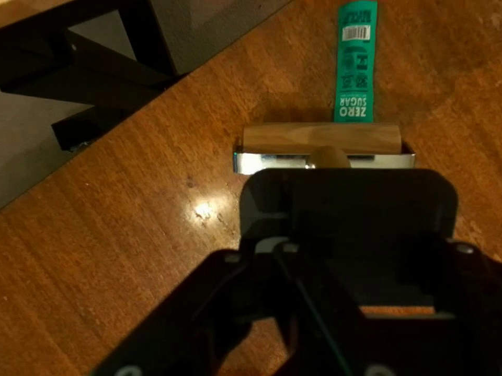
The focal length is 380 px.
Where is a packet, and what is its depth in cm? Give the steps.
Pixel: (355, 65)
Edge pixels: (337, 60), (374, 62)
Span in the image = √((374 - 337)² + (62 - 60)²) = 37 px
Actual span ≈ 3.1 cm
Depth = focal length · actual span / span in the image = 380 · 3.1 / 37 = 31.8 cm
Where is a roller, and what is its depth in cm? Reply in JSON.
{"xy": [322, 138], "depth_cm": 25.1}
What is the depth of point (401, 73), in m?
0.329
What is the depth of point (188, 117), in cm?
33.9
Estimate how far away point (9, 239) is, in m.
0.360
